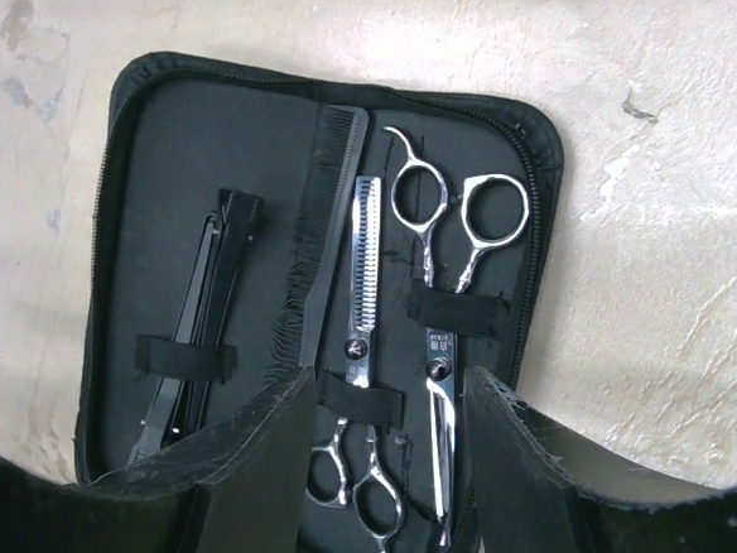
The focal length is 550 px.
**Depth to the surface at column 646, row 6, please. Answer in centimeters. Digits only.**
17.8

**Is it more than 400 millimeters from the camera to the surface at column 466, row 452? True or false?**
False.

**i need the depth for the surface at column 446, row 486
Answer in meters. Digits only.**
0.210

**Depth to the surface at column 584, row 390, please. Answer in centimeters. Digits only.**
19.2

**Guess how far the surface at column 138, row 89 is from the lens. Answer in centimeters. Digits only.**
23.2

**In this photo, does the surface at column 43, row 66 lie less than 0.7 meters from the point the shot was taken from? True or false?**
True.

